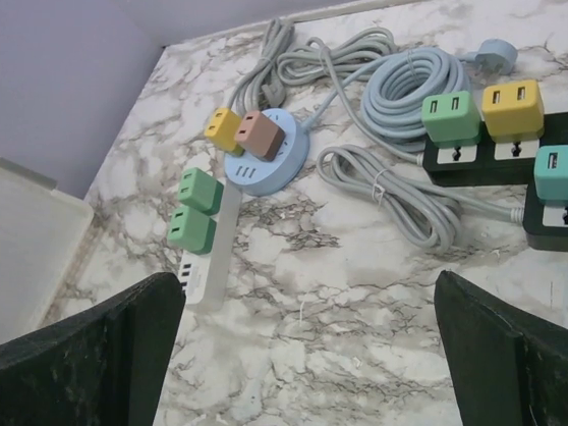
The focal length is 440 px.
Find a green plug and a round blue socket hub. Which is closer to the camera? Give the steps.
Green plug: at (449, 109), depth ≈ 35.6 cm
Round blue socket hub: at (260, 176), depth ≈ 51.2 cm
Compare the depths: 35.6 < 51.2
Closer: green plug
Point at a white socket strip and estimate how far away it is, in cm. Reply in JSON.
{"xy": [203, 272], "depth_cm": 49.4}
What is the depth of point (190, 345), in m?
0.500
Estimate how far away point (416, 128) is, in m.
0.422
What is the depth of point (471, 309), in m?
0.111
